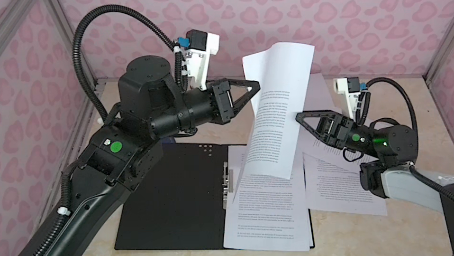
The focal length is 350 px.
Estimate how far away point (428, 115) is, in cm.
113.5
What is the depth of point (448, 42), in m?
1.13
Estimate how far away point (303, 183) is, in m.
0.97
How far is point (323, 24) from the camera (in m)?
1.11
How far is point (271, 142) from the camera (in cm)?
76.6
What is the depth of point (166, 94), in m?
0.46
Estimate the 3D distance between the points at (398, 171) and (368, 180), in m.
0.07
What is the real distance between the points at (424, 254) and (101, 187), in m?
0.79
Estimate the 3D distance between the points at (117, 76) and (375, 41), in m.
0.89
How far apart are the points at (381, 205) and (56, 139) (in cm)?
95.1
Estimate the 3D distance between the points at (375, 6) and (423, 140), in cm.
42.7
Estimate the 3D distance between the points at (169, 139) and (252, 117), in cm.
51.4
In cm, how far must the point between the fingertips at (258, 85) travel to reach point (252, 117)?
5.5
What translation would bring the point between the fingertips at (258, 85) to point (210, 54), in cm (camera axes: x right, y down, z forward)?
-7.6, -4.3, -5.8
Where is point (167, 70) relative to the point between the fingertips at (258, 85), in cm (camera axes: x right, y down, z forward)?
-12.4, -1.1, -14.1
